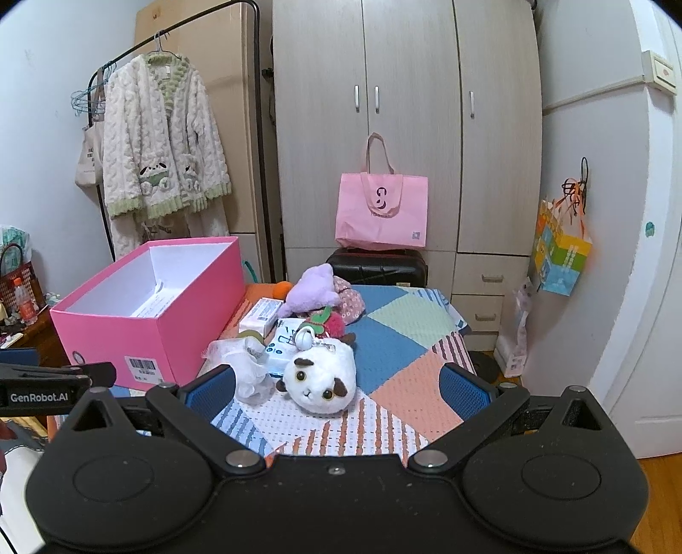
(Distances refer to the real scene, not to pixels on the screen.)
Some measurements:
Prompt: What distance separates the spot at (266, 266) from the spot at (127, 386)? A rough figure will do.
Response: Looks like 1.20m.

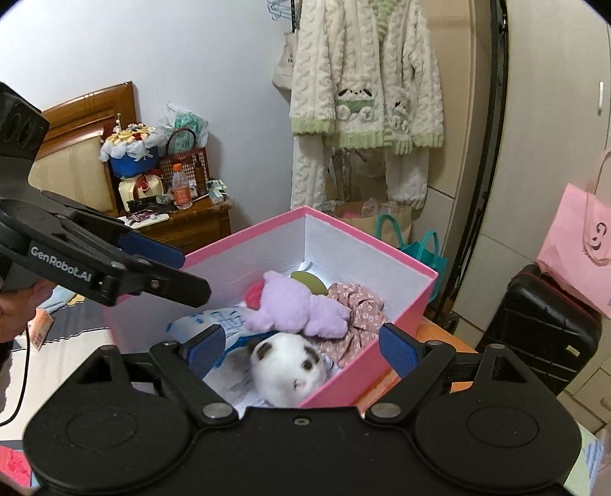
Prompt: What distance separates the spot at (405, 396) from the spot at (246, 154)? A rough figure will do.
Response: Looks like 1.42m.

